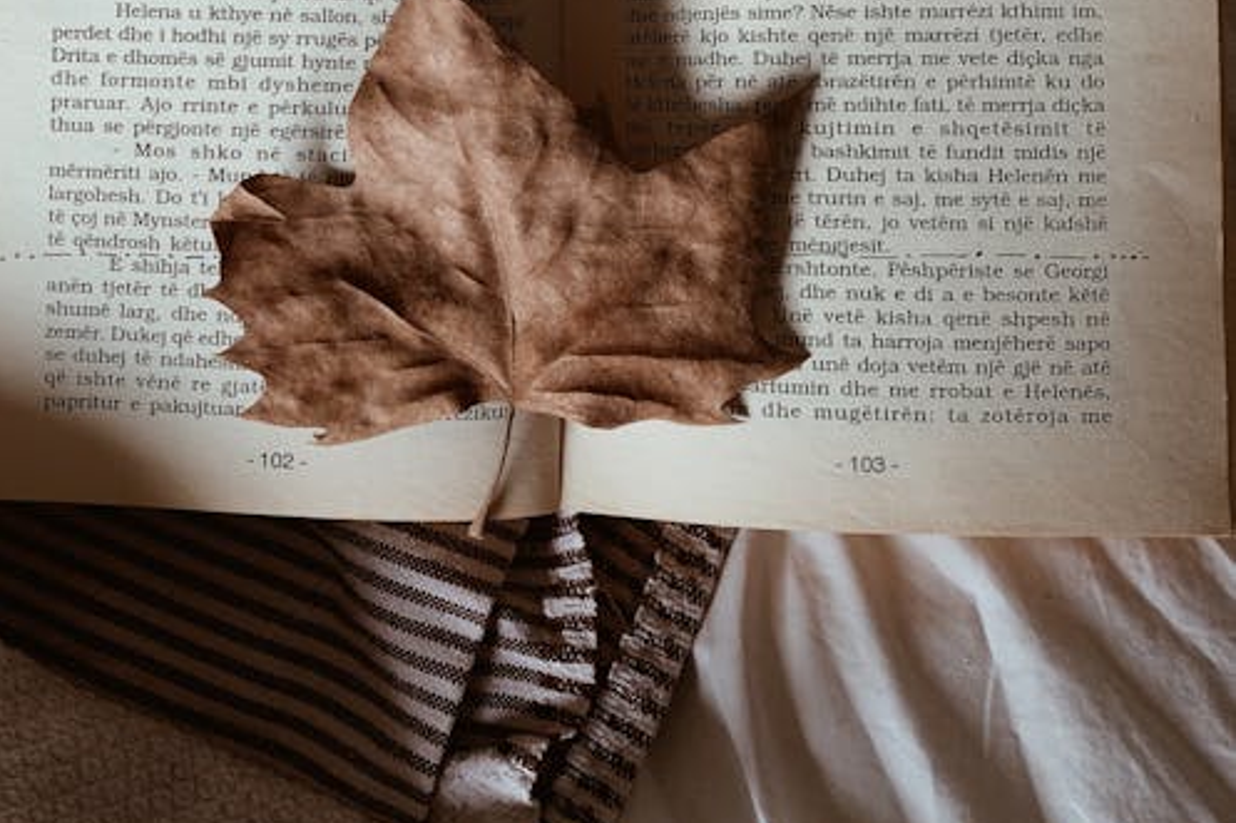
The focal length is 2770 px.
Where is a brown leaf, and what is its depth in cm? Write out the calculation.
Position in the image: (501, 254)
Edges: (217, 239), (774, 254)
Apparent size = sqrt((774 - 217)^2 + (254 - 239)^2) = 557 px
Actual size: about 11.2 cm
Distance from the camera = focal length * actual size / apparent size = 2770 * 11.2 / 557 = 55.7 cm
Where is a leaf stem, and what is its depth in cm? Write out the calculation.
Position in the image: (496, 481)
Edges: (476, 538), (516, 406)
Apparent size = sqrt((516 - 476)^2 + (538 - 406)^2) = 138 px
Actual size: about 2.8 cm
Distance from the camera = focal length * actual size / apparent size = 2770 * 2.8 / 138 = 56.2 cm
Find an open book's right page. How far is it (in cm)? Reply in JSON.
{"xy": [931, 11], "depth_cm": 56.2}
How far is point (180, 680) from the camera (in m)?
0.577
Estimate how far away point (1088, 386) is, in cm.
56.0
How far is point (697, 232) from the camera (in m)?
0.552
